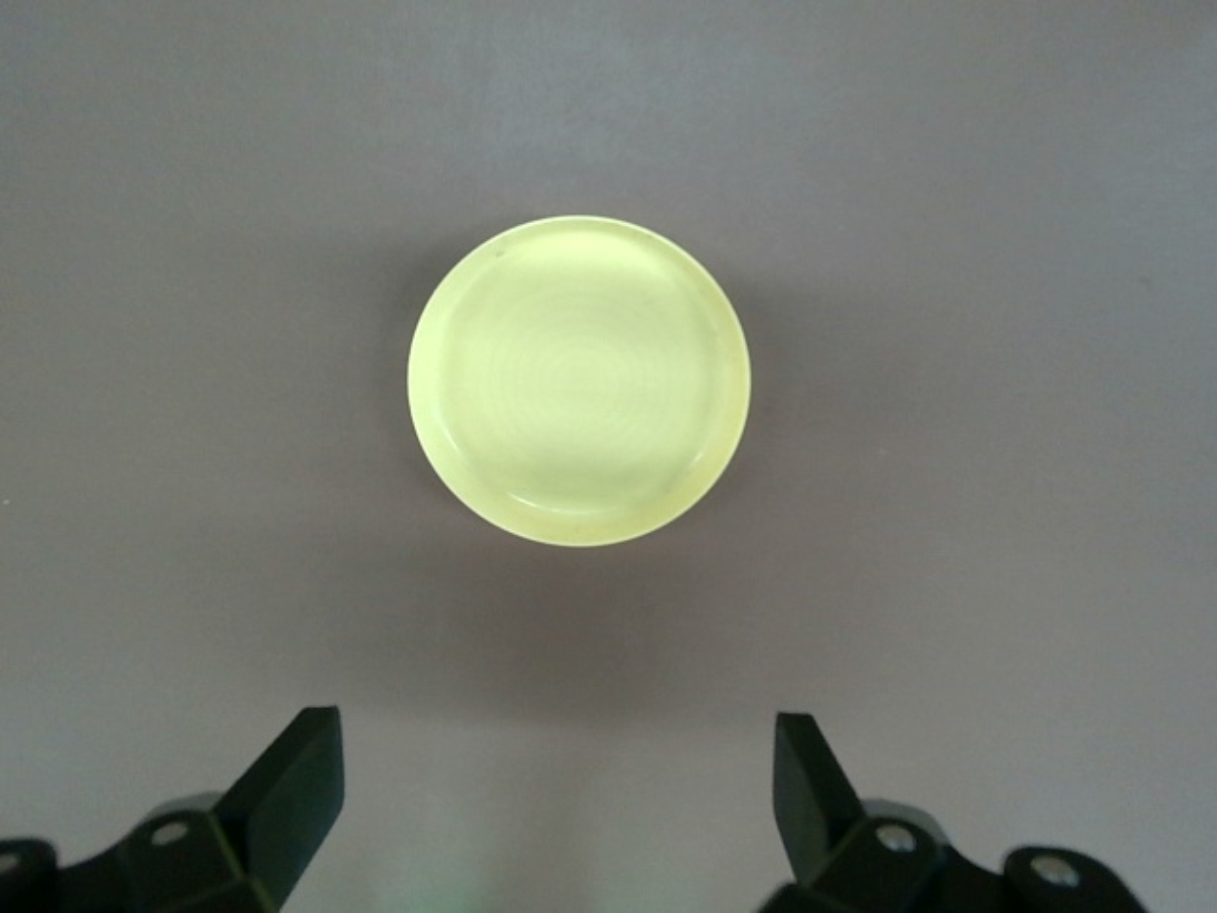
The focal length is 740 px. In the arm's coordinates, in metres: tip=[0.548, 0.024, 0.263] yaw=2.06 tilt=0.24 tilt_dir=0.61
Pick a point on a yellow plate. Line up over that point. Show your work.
Yellow plate: at (580, 379)
Spot straight below the gripper: (574, 401)
Offset right in the picture ≈ 0.004 m
Offset up in the picture ≈ 0.014 m
Picture right, in the arm's axes = (cos(yaw), sin(yaw)) = (cos(2.06), sin(2.06)) = (-0.470, 0.883)
Picture up, in the arm's axes = (-sin(yaw), cos(yaw)) = (-0.883, -0.470)
Move = offset right × picture right + offset up × picture up = 0.004 × (-0.470, 0.883) + 0.014 × (-0.883, -0.470) = (-0.014, -0.003) m
Goal = tip + move = (0.548, 0.024) + (-0.014, -0.003) = (0.534, 0.021) m
Length of the move = √((-0.014)² + (-0.003)²) = 0.014 m
Lined up before the move (within 0.02 m)? 0.014 < 0.02, so yes
